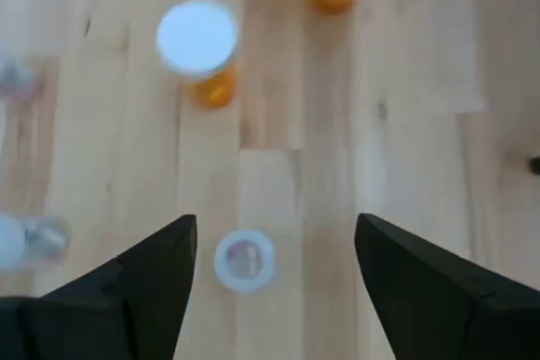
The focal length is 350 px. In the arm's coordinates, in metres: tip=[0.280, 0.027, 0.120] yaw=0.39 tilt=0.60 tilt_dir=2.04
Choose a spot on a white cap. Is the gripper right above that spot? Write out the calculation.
White cap: pixel (197, 26)
Spot straight below the gripper: (272, 245)
Error right in the image ≈ -0.041 m
Error up in the image ≈ 0.118 m
Image right, in the arm's axes = (cos(yaw), sin(yaw)) = (cos(0.39), sin(0.39)) = (0.925, 0.380)
Image up, in the arm's axes = (-sin(yaw), cos(yaw)) = (-0.380, 0.925)
Move = error right * image right + error up * image up = -0.041 * (0.925, 0.380) + 0.118 * (-0.380, 0.925) = (-0.083, 0.094) m
New position = tip + move = (0.280, 0.027) + (-0.083, 0.094) = (0.197, 0.121) m
Length of the move = sqrt((-0.083)^2 + 0.094^2) = 0.125 m
Lined up (within 0.02 m)? 0.125 >= 0.02, so no
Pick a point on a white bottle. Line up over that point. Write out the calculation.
White bottle: pixel (245, 250)
Spot straight below the gripper: (272, 245)
Error right in the image ≈ -0.019 m
Error up in the image ≈ -0.003 m
Image right, in the arm's axes = (cos(yaw), sin(yaw)) = (cos(0.39), sin(0.39)) = (0.925, 0.380)
Image up, in the arm's axes = (-sin(yaw), cos(yaw)) = (-0.380, 0.925)
Move = error right * image right + error up * image up = -0.019 * (0.925, 0.380) + (-0.003) * (-0.380, 0.925) = (-0.016, -0.010) m
New position = tip + move = (0.280, 0.027) + (-0.016, -0.010) = (0.264, 0.017) m
Length of the move = sqrt((-0.016)^2 + (-0.010)^2) = 0.019 m
Lined up before moving (within 0.02 m)? 0.019 < 0.02, so yes
